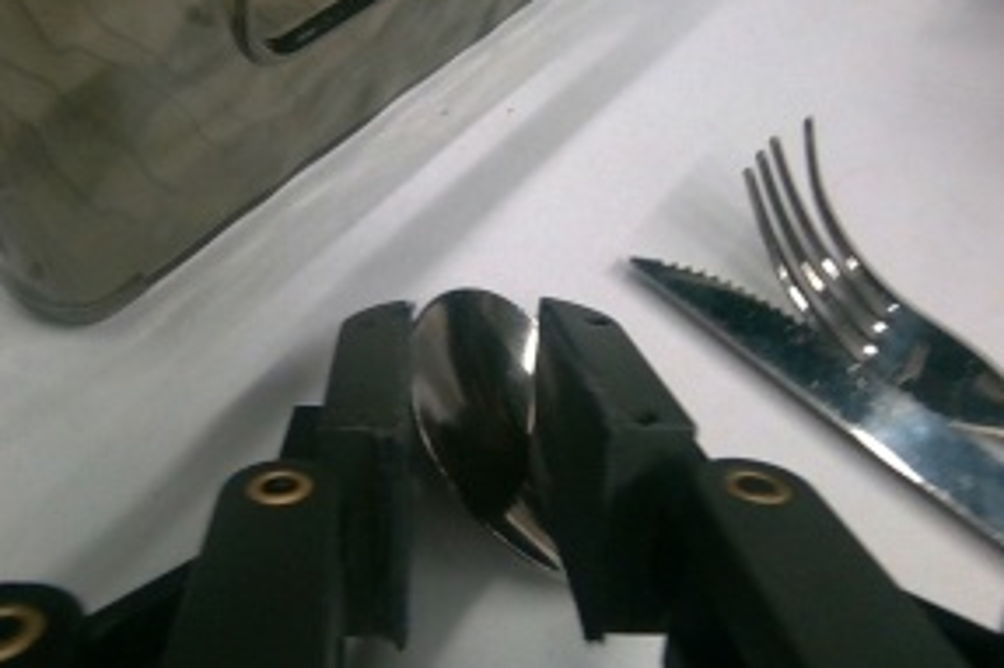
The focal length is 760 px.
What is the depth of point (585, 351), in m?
0.084
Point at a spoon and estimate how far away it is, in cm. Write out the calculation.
Position in the image: (474, 337)
Opposite edges: (468, 293), (492, 530)
Size in pixels = sqrt((492 - 468)^2 + (530 - 293)^2) = 238 px
Actual size ≈ 2.8 cm
Depth = focal length * actual size / size in pixels = 760 * 2.8 / 238 = 8.9 cm
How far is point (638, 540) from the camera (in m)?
0.073
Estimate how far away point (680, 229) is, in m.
0.145
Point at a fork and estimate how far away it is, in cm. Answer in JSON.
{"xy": [883, 330], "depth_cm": 13.6}
